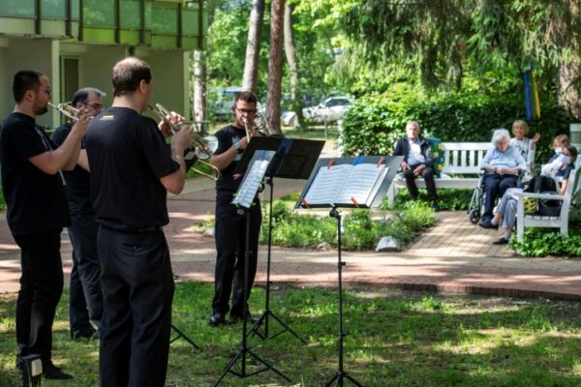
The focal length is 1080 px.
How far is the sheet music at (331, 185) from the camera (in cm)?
684.0
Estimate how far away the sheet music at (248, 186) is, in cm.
724.2
